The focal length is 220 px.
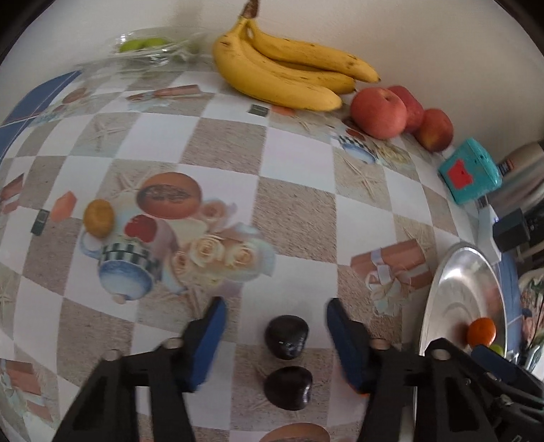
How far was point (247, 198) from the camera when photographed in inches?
6.42

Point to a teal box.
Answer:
[470, 176]

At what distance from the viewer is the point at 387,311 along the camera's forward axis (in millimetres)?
147

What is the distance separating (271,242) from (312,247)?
0.03 meters

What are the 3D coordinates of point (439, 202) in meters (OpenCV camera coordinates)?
(0.227, -0.032, 0.233)

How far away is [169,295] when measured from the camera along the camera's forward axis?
0.12 m

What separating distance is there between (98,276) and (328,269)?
0.543 ft

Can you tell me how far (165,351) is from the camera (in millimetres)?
65

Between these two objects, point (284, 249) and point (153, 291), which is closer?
point (153, 291)

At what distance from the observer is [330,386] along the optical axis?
11.3 centimetres

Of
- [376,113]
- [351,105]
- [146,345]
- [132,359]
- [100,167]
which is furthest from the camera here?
[351,105]

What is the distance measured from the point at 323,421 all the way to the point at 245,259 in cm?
13.0

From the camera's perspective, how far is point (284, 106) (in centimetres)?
23.0

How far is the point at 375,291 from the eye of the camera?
0.15 meters

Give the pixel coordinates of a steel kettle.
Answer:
(527, 178)

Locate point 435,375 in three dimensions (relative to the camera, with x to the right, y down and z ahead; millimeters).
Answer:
(58, 52, 45)

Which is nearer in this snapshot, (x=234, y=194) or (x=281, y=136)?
(x=234, y=194)

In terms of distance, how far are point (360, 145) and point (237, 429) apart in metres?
0.29

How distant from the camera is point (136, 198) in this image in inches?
5.65
